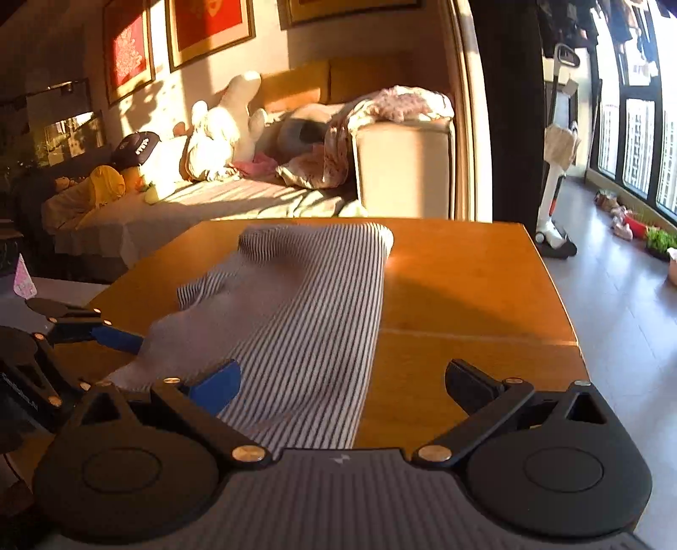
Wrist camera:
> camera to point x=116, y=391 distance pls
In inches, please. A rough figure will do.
3 inches.
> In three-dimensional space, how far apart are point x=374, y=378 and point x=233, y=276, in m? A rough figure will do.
0.17 metres.
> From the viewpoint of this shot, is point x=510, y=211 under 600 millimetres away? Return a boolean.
False
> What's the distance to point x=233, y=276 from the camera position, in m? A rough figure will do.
0.30 metres.
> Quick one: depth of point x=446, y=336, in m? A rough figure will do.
0.24 metres.
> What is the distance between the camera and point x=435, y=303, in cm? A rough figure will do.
29 centimetres.
